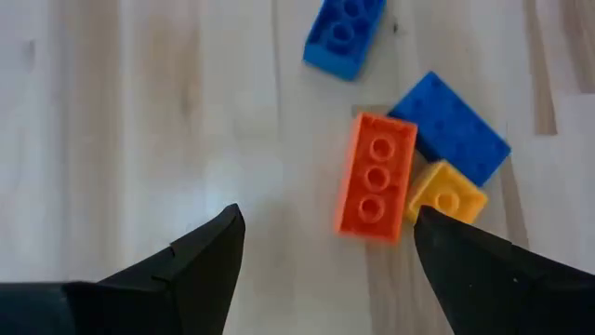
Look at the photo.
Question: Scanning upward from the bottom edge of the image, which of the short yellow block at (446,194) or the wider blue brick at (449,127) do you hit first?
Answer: the short yellow block

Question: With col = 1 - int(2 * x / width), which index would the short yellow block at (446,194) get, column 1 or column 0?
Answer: column 0

